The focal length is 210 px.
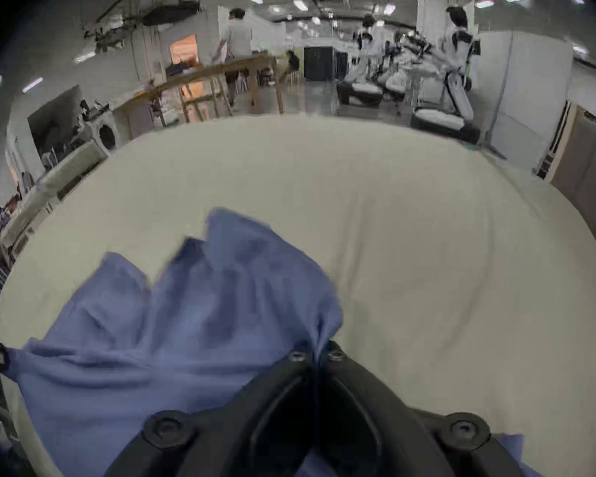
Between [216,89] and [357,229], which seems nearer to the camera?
[357,229]

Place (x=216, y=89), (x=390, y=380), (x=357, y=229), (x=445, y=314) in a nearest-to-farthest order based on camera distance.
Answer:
(x=390, y=380) → (x=445, y=314) → (x=357, y=229) → (x=216, y=89)

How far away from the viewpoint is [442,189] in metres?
0.306

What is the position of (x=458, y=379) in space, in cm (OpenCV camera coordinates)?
(13.3, 11.7, 11.4)

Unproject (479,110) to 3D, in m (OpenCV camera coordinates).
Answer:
(2.456, -1.882, 1.859)

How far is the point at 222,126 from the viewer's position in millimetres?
653

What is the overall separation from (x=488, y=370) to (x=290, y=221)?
273mm

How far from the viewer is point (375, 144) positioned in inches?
17.50

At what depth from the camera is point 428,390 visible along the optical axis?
115 mm

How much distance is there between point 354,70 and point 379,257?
3548 millimetres

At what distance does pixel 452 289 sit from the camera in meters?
0.176

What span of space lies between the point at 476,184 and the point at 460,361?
1.228 ft

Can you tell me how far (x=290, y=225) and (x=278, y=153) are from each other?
0.229 metres

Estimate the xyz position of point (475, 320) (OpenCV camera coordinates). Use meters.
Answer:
(0.174, 0.079, 0.147)

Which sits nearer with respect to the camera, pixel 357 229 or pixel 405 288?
pixel 405 288

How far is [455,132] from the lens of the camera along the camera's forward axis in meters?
1.419

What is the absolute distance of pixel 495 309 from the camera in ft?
0.489

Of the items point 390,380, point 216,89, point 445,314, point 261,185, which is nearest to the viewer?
point 390,380

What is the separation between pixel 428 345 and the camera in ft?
0.463

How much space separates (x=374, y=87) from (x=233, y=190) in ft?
11.118

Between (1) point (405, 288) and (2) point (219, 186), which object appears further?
(2) point (219, 186)

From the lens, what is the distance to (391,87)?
10.379ft

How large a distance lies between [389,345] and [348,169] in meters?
0.293
